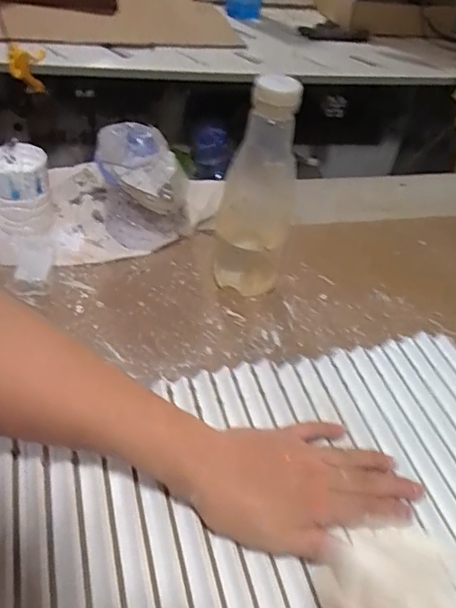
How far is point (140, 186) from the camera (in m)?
0.556
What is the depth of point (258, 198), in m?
0.482
